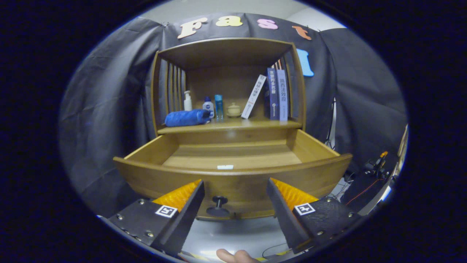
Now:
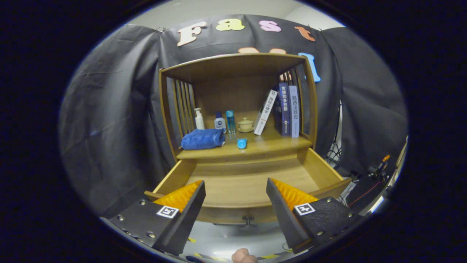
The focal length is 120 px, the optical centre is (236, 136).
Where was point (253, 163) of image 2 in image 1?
[237, 146]
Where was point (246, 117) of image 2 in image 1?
[235, 102]
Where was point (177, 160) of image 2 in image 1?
[157, 135]
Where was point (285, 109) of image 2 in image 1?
[273, 92]
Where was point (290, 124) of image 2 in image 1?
[278, 107]
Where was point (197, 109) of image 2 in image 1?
[186, 92]
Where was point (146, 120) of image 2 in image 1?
[138, 104]
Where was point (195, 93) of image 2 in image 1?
[187, 79]
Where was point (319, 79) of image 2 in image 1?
[311, 73]
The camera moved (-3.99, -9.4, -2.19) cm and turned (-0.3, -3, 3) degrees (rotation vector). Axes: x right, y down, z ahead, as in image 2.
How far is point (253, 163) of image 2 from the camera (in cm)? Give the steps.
Same point in image 1: (237, 146)
Lens distortion: too large to triangulate
Depth by eye ≈ 53.0 cm
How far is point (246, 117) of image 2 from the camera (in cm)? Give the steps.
Same point in image 1: (235, 102)
Lens distortion: too large to triangulate
Depth by eye ≈ 70.9 cm
